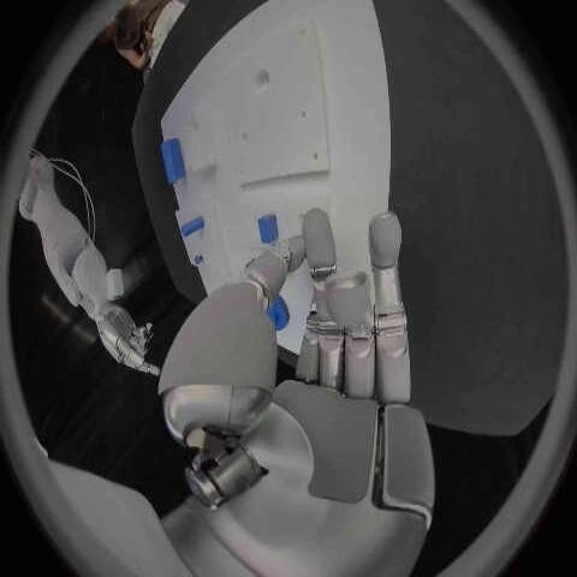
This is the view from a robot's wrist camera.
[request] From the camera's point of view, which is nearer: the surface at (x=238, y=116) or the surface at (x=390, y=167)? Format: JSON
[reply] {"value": "surface at (x=390, y=167)"}
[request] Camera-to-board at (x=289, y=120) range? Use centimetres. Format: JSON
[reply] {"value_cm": 11.2}
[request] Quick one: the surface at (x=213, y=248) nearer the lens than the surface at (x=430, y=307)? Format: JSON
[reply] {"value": false}
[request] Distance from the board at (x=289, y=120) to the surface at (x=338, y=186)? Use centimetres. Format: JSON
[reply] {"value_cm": 6.4}
